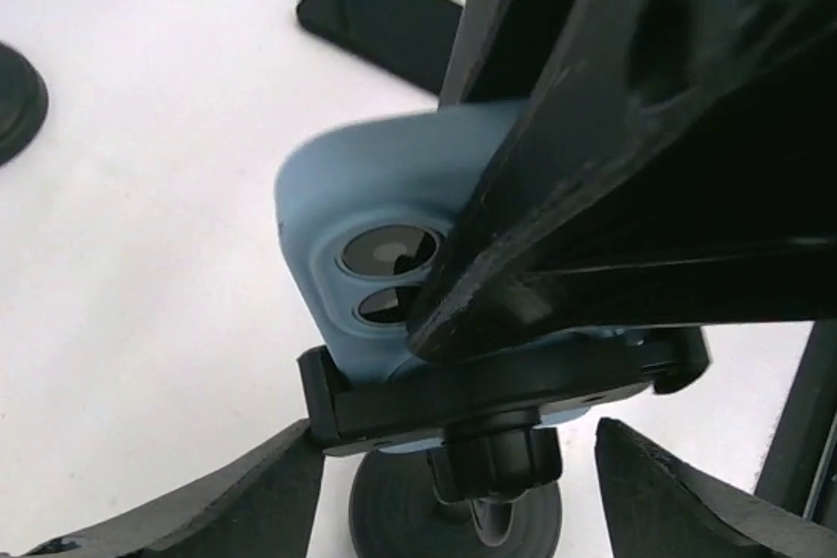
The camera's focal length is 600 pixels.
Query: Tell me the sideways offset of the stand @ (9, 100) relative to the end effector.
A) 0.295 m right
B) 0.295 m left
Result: B
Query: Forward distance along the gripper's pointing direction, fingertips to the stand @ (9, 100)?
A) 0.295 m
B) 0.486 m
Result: A
